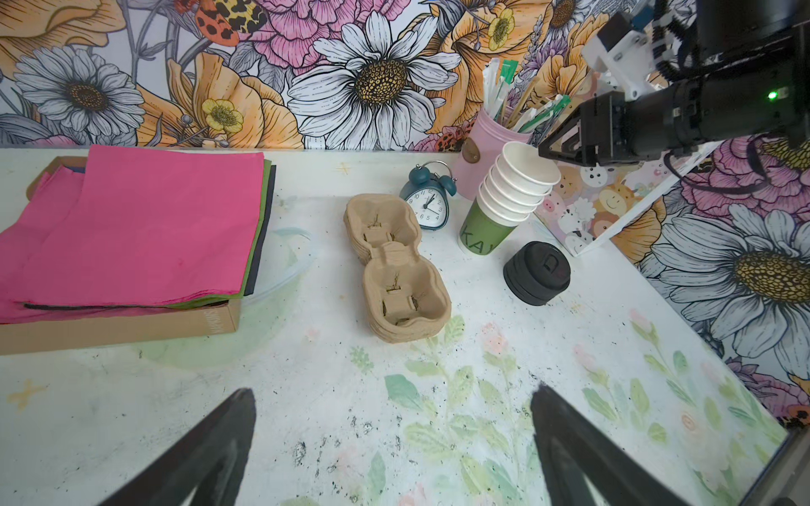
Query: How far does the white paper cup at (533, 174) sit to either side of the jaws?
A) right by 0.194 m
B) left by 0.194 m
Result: A)
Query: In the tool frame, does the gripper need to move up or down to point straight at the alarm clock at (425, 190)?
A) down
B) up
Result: A)
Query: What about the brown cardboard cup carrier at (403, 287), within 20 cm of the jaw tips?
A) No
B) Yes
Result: A)
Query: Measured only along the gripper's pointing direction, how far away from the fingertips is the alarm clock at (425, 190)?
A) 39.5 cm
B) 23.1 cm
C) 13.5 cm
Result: A)
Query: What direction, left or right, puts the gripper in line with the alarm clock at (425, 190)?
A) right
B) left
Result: A)
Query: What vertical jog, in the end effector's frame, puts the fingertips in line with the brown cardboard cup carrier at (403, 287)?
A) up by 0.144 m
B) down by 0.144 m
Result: B)
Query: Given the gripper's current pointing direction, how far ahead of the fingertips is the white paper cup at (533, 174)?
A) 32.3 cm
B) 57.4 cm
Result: A)
